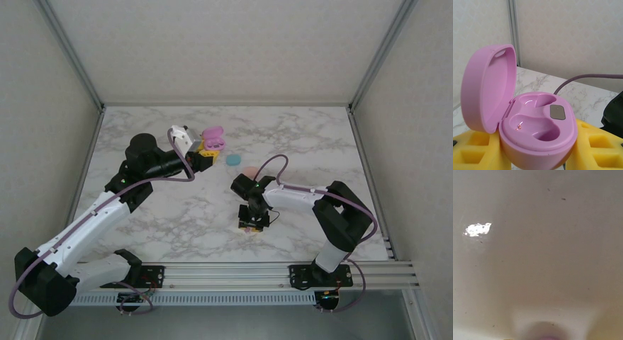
Which lies at the greater depth: point (471, 314) or point (517, 230)?
point (471, 314)
What's the straight distance from point (523, 261) over to point (501, 269) (inches)? Leave out the unit.
0.3
Looking at this photo, what's the depth of point (501, 269) (inches)? Leave out the unit.
3.1
Range to point (523, 261) (inches)? Leave out the unit.
3.0
i need the depth for point (487, 211)
Answer in inches. Leave out the unit.
2.7
